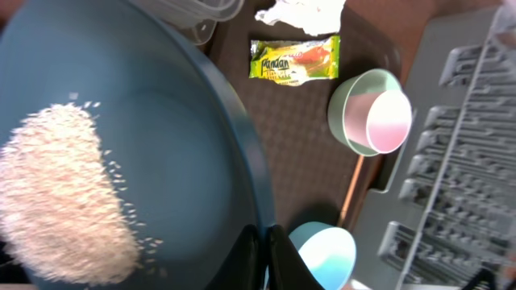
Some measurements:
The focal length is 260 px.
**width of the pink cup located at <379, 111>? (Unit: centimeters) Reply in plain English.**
8.4 centimeters or so.

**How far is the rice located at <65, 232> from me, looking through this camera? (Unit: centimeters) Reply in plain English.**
It's roughly 14.1 centimeters from the lens.

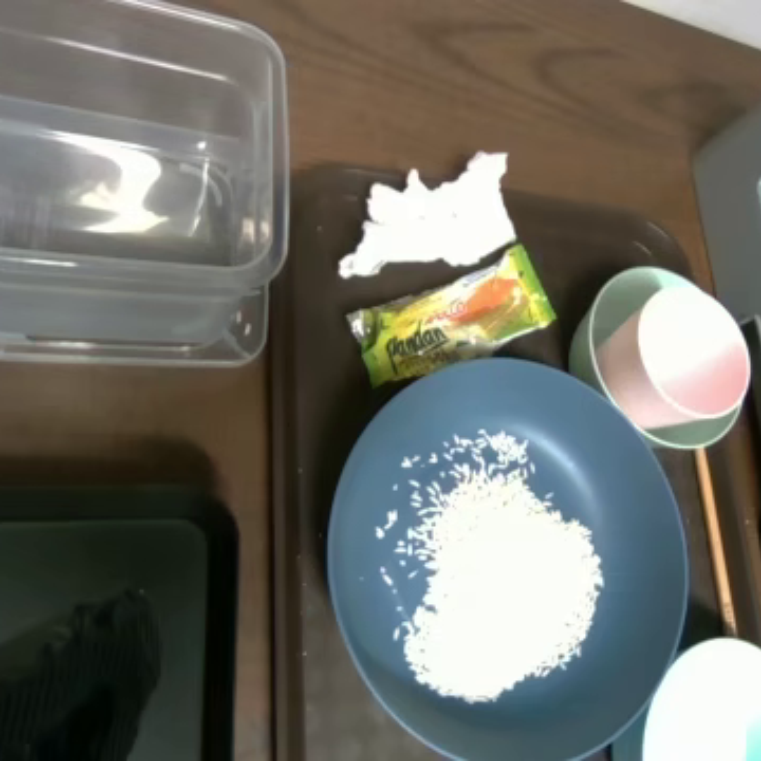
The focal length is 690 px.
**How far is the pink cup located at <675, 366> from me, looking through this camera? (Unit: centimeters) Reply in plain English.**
It's roughly 38.3 centimeters from the lens.

